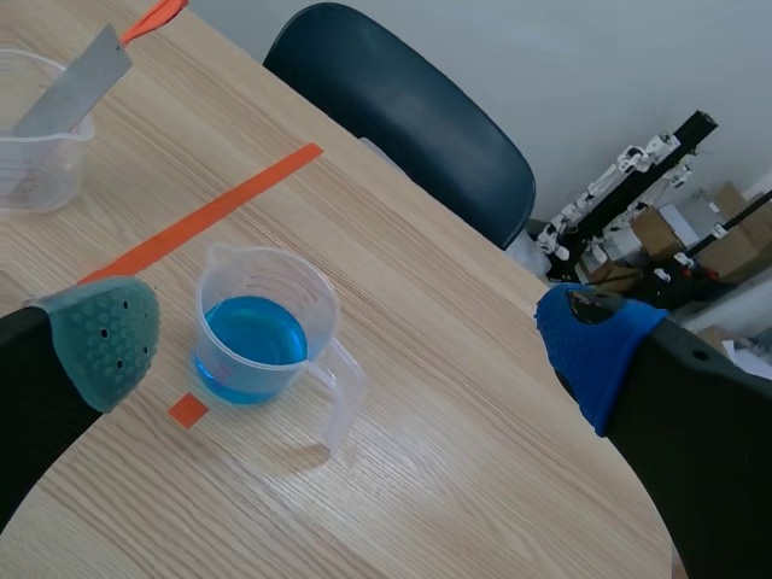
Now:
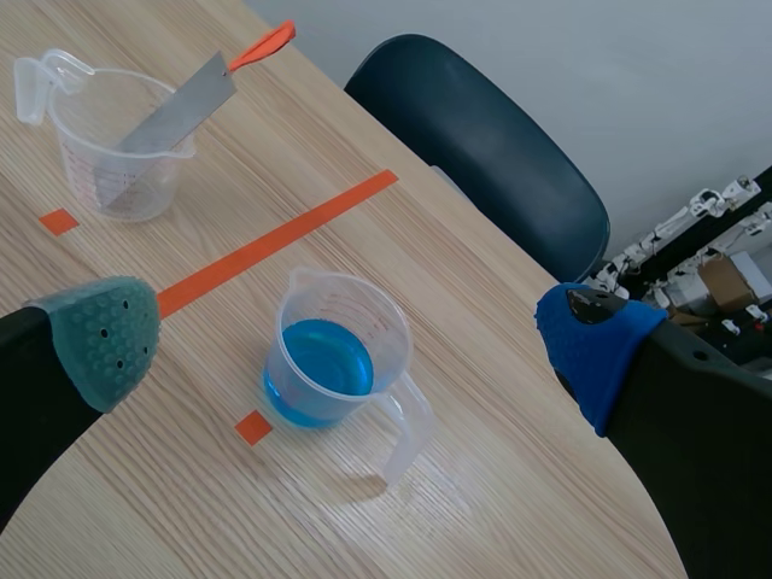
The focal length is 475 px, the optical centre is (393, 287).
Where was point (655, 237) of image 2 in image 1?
[589, 195]
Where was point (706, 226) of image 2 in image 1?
[634, 181]
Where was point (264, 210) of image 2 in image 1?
[183, 191]
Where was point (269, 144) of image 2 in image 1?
[184, 123]
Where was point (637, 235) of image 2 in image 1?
[571, 195]
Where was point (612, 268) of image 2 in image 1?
[551, 229]
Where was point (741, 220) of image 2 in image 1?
[664, 173]
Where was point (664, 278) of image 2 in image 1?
[599, 234]
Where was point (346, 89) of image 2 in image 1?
[265, 63]
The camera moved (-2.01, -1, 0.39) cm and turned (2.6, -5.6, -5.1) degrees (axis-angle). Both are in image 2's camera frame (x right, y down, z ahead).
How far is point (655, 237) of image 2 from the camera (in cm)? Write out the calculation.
Match in image 1: (589, 195)
Lens distortion: small
Without the rotation = (589, 195) rotated by (-2.6, 5.6, 5.1) degrees = (651, 234)
Disparity in x = 651 − 655 = -4 px, too small to triangulate
Depth ≈ 163.2 cm
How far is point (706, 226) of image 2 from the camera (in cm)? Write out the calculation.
Match in image 1: (634, 181)
Lens distortion: small
Without the rotation = (634, 181) rotated by (-2.6, 5.6, 5.1) degrees = (701, 223)
Disparity in x = 701 − 706 = -5 px, too small to triangulate
Depth ≈ 157.7 cm
